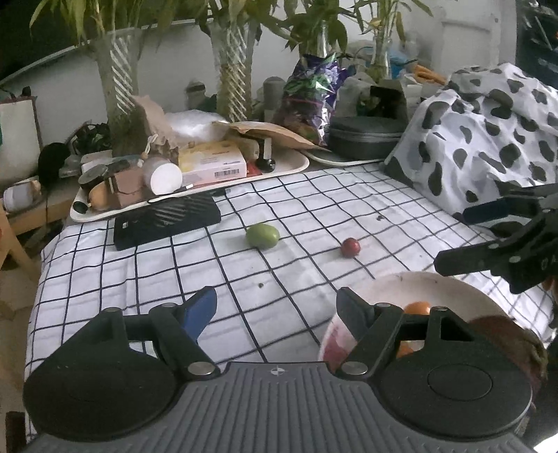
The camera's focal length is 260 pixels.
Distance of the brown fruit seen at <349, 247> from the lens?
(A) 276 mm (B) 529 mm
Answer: (A)
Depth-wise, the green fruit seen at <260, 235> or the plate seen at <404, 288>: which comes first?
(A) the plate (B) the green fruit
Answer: (A)
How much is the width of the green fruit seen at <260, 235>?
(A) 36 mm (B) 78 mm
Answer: (A)
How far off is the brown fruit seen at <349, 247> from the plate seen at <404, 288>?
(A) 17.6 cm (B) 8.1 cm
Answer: (B)
